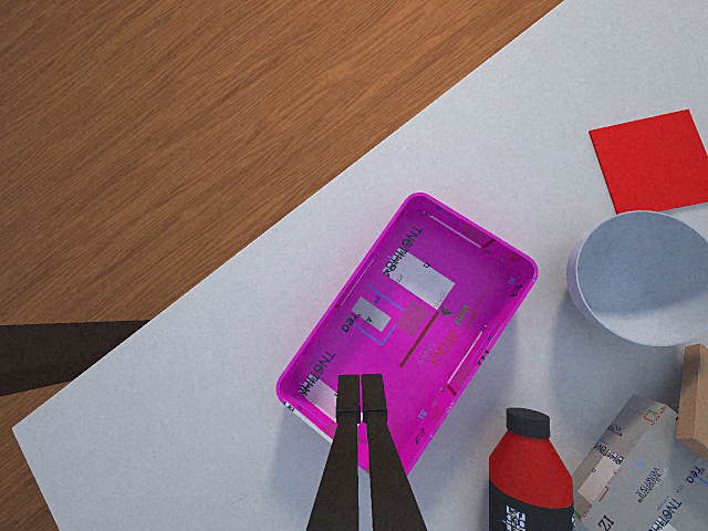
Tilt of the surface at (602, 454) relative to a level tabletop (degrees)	90
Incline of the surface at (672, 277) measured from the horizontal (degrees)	50
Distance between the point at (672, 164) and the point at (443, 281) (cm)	24
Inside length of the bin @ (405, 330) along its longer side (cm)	21
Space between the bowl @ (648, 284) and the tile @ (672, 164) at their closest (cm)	2
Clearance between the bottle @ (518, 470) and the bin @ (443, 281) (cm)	4
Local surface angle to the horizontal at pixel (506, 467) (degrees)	63
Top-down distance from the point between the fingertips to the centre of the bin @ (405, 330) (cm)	3
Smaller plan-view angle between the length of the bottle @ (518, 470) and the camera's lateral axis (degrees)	87
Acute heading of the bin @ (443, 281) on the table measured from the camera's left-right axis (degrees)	55
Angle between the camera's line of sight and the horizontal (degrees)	80
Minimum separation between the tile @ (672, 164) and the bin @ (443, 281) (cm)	11
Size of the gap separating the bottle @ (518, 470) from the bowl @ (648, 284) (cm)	8
